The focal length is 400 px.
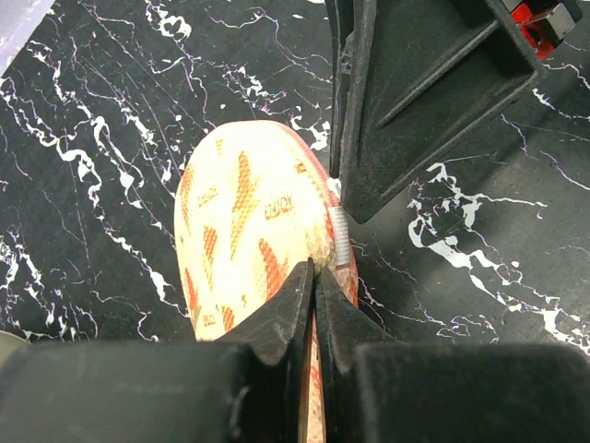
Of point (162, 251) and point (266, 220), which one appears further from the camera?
point (162, 251)

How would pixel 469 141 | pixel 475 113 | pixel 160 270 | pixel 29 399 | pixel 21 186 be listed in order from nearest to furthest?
pixel 29 399
pixel 475 113
pixel 469 141
pixel 160 270
pixel 21 186

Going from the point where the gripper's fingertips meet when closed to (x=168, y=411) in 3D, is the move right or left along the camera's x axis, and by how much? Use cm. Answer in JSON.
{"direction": "left", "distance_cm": 1.7}

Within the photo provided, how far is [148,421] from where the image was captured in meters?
0.030

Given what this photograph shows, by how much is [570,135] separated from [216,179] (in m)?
0.230

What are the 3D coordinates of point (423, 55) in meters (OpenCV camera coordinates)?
(0.043, -0.056, 0.131)

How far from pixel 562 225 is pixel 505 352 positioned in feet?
0.867

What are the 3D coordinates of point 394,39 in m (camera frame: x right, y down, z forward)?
(0.033, -0.060, 0.129)

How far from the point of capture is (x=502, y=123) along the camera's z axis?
0.269 metres

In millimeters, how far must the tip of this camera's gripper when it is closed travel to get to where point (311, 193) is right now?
31

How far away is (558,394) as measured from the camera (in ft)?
0.096

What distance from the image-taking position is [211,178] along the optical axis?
0.198m

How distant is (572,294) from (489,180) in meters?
0.089

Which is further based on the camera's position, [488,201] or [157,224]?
[157,224]

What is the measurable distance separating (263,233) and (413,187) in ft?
0.512

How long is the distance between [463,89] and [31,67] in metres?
0.518

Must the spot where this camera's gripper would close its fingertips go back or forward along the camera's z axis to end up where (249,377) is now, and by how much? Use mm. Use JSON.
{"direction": "back", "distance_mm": 110}

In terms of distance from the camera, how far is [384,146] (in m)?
0.139

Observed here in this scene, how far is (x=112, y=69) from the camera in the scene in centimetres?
42.7

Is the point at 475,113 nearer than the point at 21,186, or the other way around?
the point at 475,113

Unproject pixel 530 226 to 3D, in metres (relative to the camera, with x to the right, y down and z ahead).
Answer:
(0.156, 0.003, 0.253)

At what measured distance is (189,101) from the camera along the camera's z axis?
38.0 centimetres

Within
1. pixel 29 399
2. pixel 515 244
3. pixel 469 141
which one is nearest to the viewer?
pixel 29 399

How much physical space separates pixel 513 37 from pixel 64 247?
43.1 cm

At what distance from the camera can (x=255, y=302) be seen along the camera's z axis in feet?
0.577

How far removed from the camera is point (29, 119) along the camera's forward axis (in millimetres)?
468

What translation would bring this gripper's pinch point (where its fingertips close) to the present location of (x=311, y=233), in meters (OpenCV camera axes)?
(-0.001, -0.015, 0.002)
